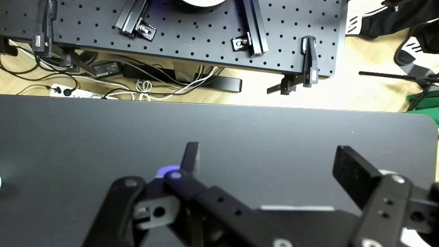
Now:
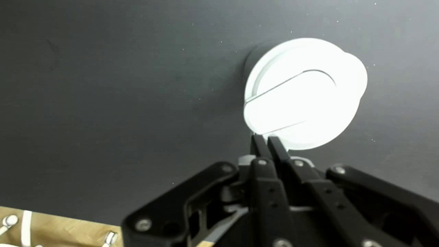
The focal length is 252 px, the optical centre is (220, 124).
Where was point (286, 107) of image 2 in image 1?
out of view
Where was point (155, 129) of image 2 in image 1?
out of view
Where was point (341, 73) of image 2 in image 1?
out of view
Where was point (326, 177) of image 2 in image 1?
on the gripper
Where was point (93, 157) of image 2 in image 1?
out of view
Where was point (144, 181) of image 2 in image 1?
out of view
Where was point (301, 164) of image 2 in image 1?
on the gripper
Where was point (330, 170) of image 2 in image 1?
on the gripper
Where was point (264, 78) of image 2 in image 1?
out of view
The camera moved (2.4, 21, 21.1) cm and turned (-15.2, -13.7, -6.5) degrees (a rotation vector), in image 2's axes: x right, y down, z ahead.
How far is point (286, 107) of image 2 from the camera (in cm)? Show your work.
In image 1: out of view, so can't triangulate
Depth by eye ≈ 18.8 cm
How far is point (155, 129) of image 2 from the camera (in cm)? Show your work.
In image 1: out of view, so can't triangulate
Depth by eye ≈ 47.3 cm
